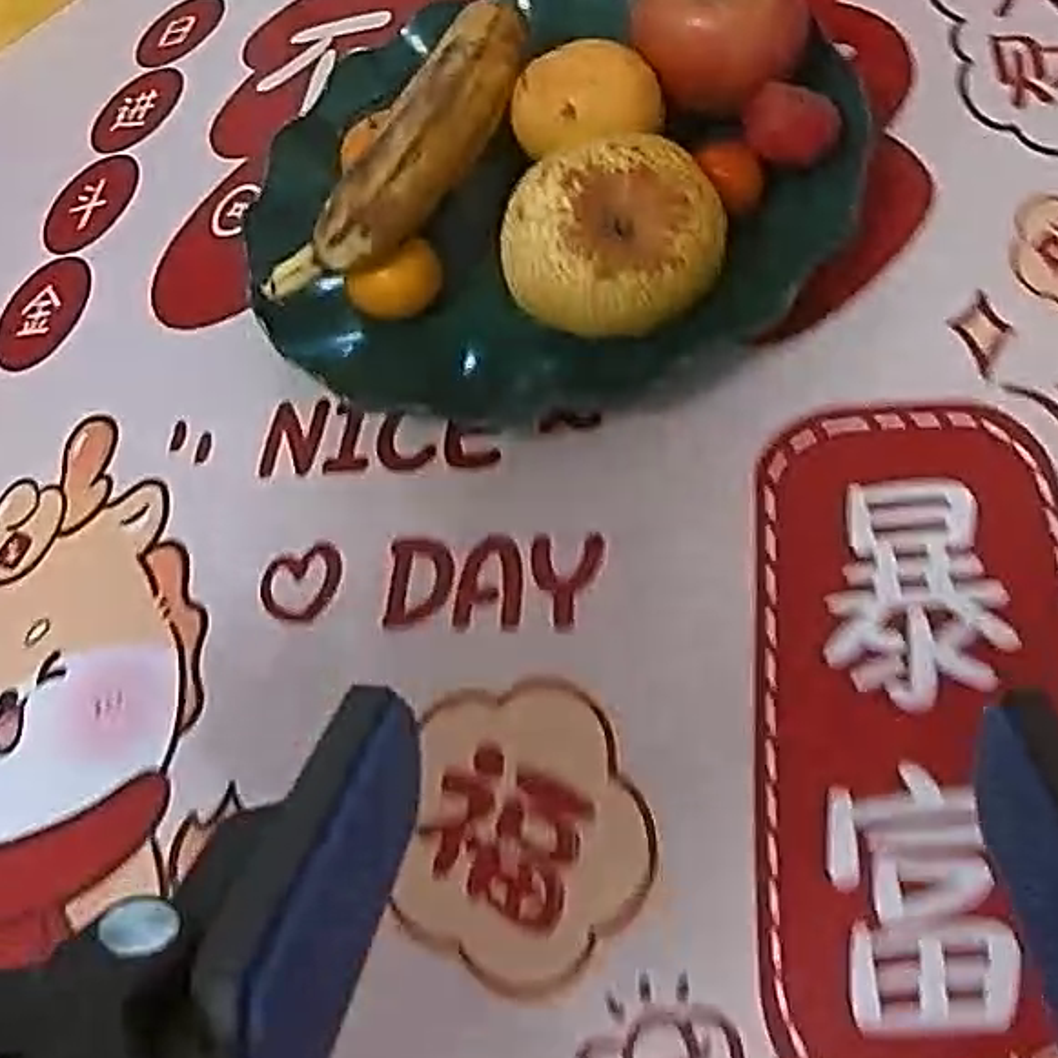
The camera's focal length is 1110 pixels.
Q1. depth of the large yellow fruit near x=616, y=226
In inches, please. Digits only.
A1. 13.4

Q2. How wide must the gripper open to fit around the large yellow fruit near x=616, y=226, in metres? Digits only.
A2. 0.072

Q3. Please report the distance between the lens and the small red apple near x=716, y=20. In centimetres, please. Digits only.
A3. 38.4

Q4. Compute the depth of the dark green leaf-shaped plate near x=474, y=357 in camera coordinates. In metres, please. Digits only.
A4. 0.379

